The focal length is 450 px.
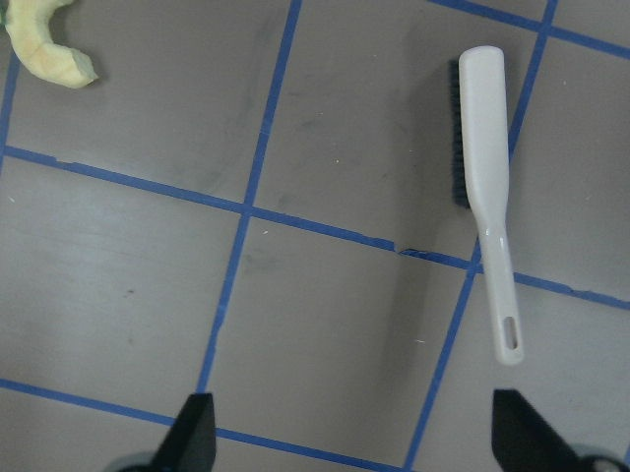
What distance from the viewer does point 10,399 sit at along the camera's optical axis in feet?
1.55

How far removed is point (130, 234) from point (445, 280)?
32.0 cm

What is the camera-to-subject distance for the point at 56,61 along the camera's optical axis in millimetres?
403

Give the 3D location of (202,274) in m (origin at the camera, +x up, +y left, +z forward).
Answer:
(-0.042, 0.120, 0.459)

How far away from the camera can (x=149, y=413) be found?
0.48 meters

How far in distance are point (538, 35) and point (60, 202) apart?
1.607ft

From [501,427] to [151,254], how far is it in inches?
15.33

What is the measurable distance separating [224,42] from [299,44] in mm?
70

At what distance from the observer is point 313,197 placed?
1.478 ft

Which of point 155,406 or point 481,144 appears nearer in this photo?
point 481,144

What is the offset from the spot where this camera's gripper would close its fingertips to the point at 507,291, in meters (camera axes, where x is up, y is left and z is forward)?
(0.009, -0.150, 0.232)

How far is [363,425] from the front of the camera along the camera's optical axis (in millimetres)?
488

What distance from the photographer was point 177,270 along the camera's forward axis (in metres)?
0.46

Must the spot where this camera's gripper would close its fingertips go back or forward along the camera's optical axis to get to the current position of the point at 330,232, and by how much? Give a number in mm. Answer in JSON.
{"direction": "forward", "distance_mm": 297}

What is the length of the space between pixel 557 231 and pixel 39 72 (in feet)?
1.70

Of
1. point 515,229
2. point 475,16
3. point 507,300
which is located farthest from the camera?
point 515,229

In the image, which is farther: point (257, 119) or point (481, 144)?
point (257, 119)

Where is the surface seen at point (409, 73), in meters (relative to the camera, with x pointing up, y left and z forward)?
(0.153, -0.084, 0.436)

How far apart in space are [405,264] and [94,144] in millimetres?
327

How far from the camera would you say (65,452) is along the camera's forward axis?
18.99 inches

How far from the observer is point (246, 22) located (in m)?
0.42

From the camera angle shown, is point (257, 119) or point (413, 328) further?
point (413, 328)

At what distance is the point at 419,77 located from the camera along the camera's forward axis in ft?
1.43

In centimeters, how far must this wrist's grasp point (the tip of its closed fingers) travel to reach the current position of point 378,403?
35.1

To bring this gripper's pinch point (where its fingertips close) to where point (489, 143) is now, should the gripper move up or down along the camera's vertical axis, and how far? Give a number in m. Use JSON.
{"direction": "up", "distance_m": 0.138}

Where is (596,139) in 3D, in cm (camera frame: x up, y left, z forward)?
(9.3, -27.3, 44.9)

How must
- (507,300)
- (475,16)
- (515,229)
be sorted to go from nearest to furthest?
(507,300), (475,16), (515,229)
